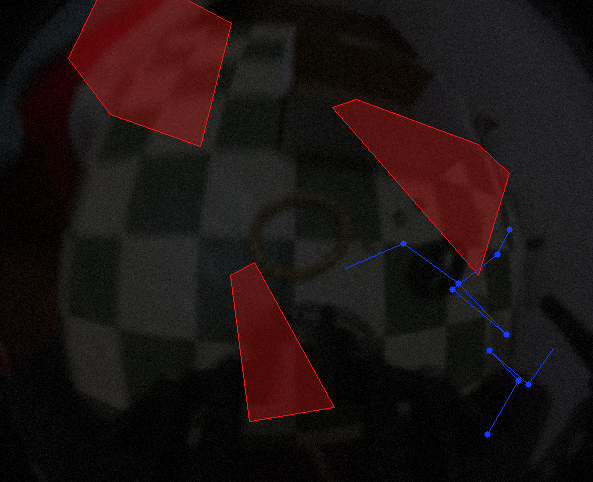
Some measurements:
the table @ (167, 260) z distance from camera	15.2 cm
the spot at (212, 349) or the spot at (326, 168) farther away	the spot at (326, 168)
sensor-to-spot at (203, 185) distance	16.8 cm
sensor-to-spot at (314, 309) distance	16.2 cm
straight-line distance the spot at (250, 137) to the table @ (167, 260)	12.6 cm
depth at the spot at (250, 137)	18.3 cm
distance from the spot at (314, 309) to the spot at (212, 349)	8.1 cm
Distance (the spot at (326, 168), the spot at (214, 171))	9.5 cm
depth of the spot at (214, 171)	17.2 cm
